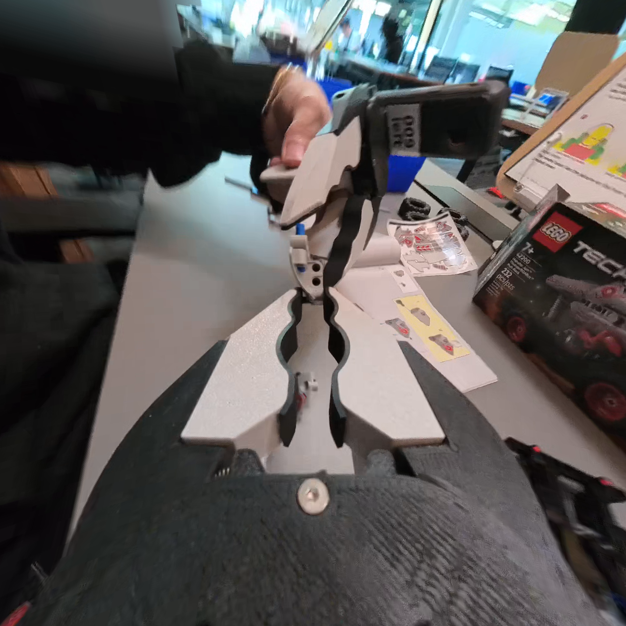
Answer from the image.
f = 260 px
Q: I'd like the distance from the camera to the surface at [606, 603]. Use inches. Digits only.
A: 5.6
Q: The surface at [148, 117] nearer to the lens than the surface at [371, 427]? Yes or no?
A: no
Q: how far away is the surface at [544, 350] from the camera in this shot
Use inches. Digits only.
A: 11.3
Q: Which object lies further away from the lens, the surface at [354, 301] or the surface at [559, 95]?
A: surface at [559, 95]
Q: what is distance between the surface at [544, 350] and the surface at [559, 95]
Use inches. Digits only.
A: 77.9
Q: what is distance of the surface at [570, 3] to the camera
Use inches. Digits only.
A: 150.4
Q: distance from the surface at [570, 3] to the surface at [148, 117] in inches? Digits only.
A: 269.2
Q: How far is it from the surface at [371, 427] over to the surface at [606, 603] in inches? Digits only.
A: 8.2
